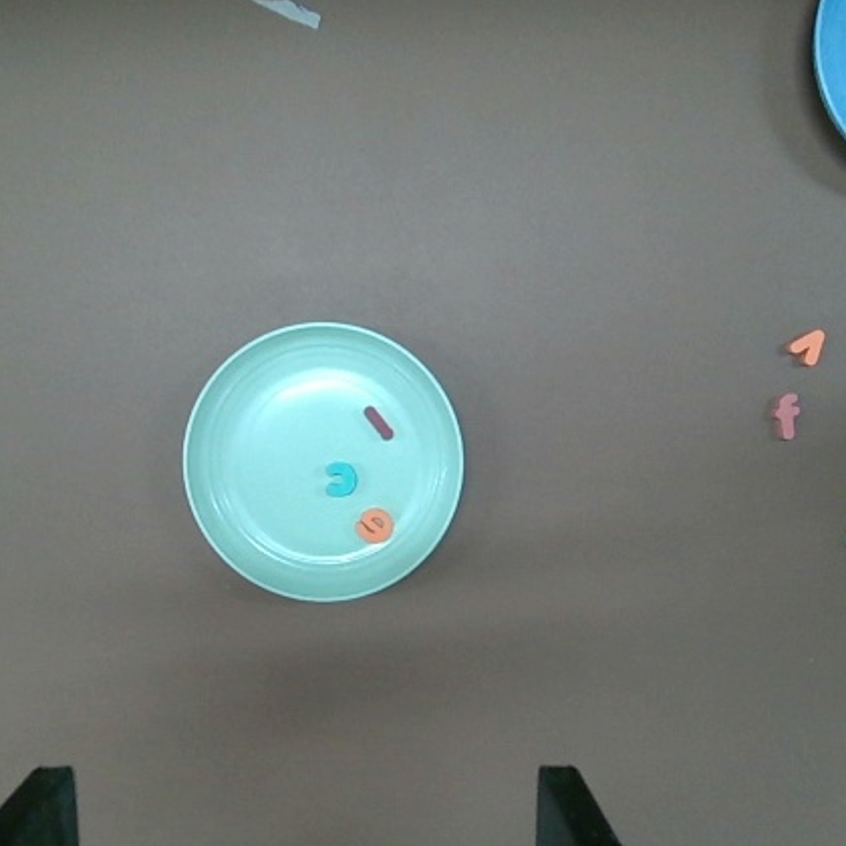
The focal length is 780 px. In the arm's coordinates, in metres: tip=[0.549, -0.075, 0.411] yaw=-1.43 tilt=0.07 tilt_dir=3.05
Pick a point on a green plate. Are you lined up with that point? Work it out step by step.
Green plate: pixel (323, 450)
Spot straight below the gripper: (353, 488)
Gap right in the image ≈ -0.021 m
Gap up in the image ≈ 0.028 m
Image right, in the arm's axes = (cos(yaw), sin(yaw)) = (cos(-1.43), sin(-1.43)) = (0.140, -0.990)
Image up, in the arm's axes = (-sin(yaw), cos(yaw)) = (0.990, 0.140)
Move = gap right × image right + gap up × image up = -0.021 × (0.140, -0.990) + 0.028 × (0.990, 0.140) = (0.025, 0.025) m
New position = tip + move = (0.549, -0.075) + (0.025, 0.025) = (0.574, -0.050) m
Length of the move = √(0.025² + 0.025²) = 0.035 m
Lined up (within 0.02 m)? 0.035 ≥ 0.02, so no
